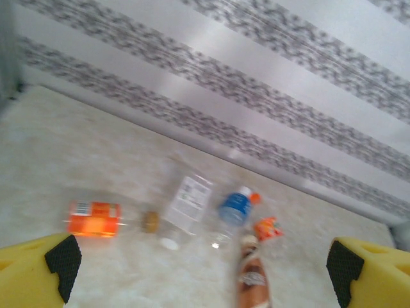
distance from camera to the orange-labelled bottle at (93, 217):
40.3 cm
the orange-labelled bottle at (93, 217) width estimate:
7.8 cm
